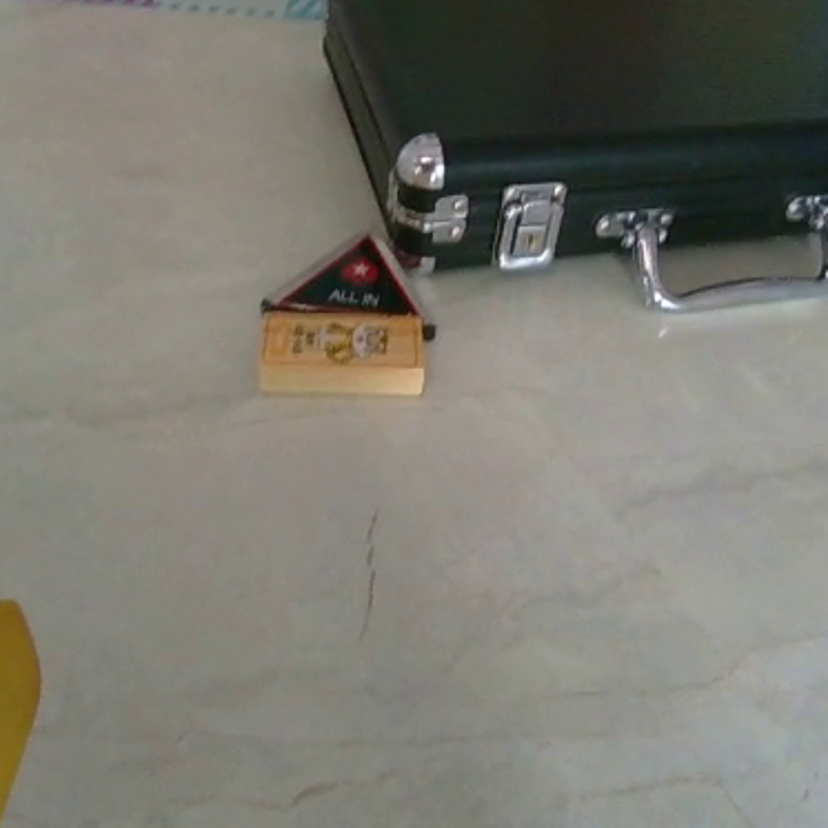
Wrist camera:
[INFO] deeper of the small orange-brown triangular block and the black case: black case
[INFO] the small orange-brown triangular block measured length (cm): 5.9
